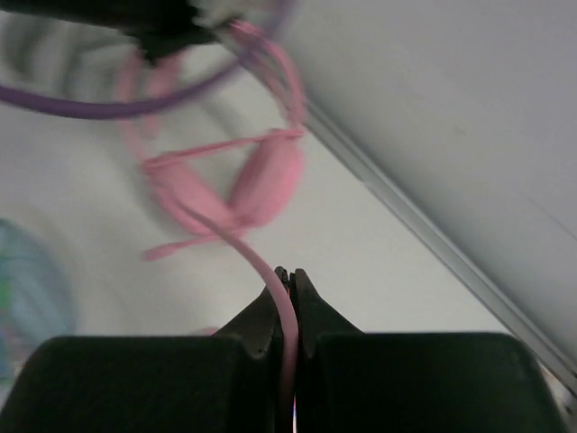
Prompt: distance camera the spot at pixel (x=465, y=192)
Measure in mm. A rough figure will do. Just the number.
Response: 546

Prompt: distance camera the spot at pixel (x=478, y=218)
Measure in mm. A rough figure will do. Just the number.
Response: 562

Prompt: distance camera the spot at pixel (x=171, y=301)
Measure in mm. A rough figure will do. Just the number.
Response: 452

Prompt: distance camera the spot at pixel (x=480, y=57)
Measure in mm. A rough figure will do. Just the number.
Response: 405

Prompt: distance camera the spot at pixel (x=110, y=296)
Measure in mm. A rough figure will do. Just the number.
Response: 435

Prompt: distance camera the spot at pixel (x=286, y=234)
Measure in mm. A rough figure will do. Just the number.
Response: 520

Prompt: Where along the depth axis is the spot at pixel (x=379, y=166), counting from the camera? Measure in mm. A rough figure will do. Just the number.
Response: 622

